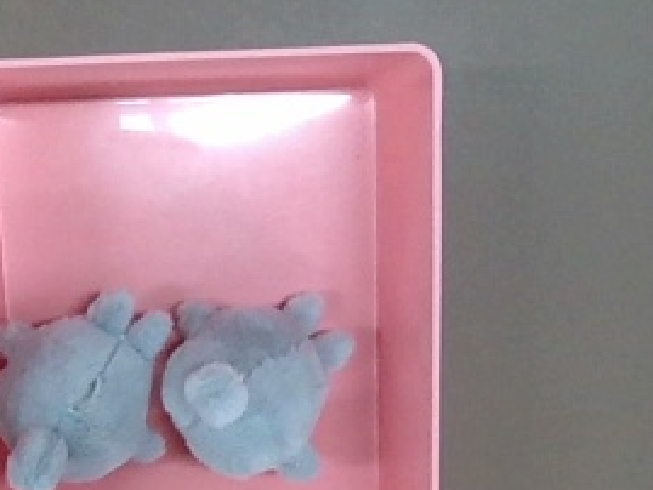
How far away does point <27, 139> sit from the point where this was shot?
20.8 in

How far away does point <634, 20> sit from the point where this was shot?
22.3 in

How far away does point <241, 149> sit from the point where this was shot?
21.5 in

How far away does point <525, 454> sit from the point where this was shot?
23.2 in

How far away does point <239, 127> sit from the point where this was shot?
21.4 in

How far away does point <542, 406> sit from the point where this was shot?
23.1 in

